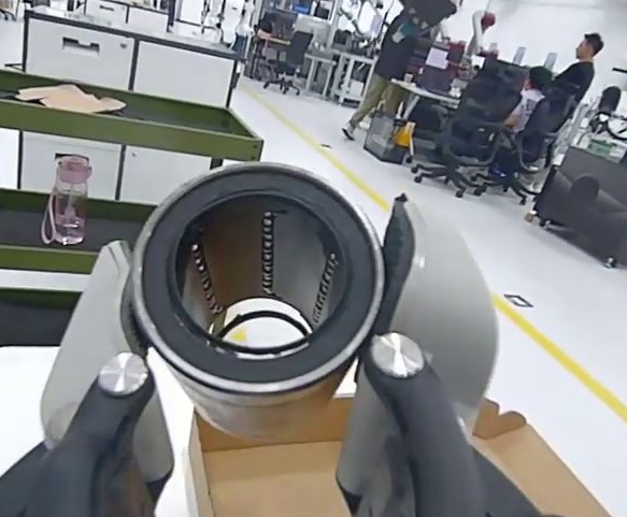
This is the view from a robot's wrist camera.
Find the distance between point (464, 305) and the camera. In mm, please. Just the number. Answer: 102
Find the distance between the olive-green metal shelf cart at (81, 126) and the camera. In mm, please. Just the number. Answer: 997
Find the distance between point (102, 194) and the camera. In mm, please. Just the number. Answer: 1941
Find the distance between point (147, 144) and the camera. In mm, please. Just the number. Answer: 1051
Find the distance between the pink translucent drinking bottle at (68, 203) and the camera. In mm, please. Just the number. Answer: 1228
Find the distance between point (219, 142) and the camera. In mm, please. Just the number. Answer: 1098
